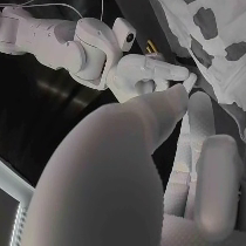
Depth to the point at (15, 111), please. (in m) -> Roughly 1.24 meters.
Which of the point at (165, 21) and the point at (188, 44) is at the front, depth-wise? -> The point at (188, 44).
Range to the point at (30, 150)? (in m) -> Roughly 1.43 meters.
Which of the point at (12, 72) and the point at (19, 220) is at the front, depth-wise? -> The point at (12, 72).
Depth estimate for the point at (181, 30), please. (in m) -> Roughly 0.24 meters.
